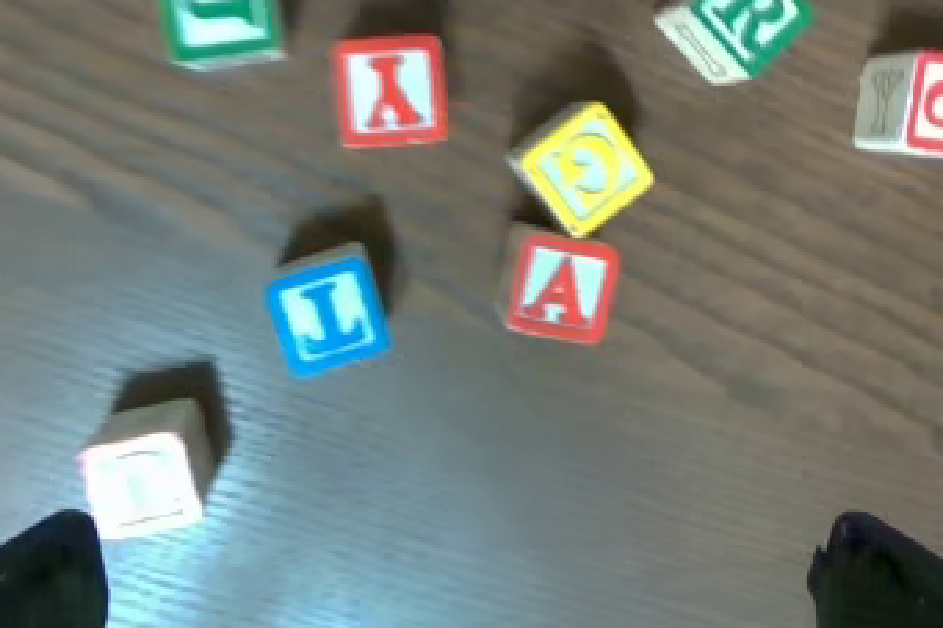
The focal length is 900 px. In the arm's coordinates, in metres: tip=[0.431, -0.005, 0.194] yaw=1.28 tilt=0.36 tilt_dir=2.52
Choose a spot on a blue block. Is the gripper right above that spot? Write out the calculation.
Blue block: at (322, 300)
Spot straight below the gripper: (379, 296)
Error right in the picture ≈ -0.016 m
Error up in the picture ≈ -0.001 m
Picture right, in the arm's axes = (cos(yaw), sin(yaw)) = (cos(1.28), sin(1.28)) = (0.287, 0.958)
Picture up, in the arm's axes = (-sin(yaw), cos(yaw)) = (-0.958, 0.287)
Move = error right * picture right + error up * picture up = -0.016 * (0.287, 0.958) + (-0.001) * (-0.958, 0.287) = (-0.004, -0.016) m
Goal = tip + move = (0.431, -0.005) + (-0.004, -0.016) = (0.427, -0.021) m
Length of the move = sqrt((-0.004)^2 + (-0.016)^2) = 0.016 m
Lined up (within 0.02 m)? 0.016 < 0.02, so yes
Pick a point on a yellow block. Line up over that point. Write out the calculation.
Yellow block: at (587, 172)
Spot straight below the gripper: (379, 296)
Error right in the picture ≈ 0.061 m
Error up in the picture ≈ 0.036 m
Picture right, in the arm's axes = (cos(yaw), sin(yaw)) = (cos(1.28), sin(1.28)) = (0.287, 0.958)
Picture up, in the arm's axes = (-sin(yaw), cos(yaw)) = (-0.958, 0.287)
Move = error right * picture right + error up * picture up = 0.061 * (0.287, 0.958) + 0.036 * (-0.958, 0.287) = (-0.017, 0.069) m
Goal = tip + move = (0.431, -0.005) + (-0.017, 0.069) = (0.414, 0.064) m
Length of the move = sqrt((-0.017)^2 + 0.069^2) = 0.071 m
Lined up before moving (within 0.02 m)? 0.071 >= 0.02, so no
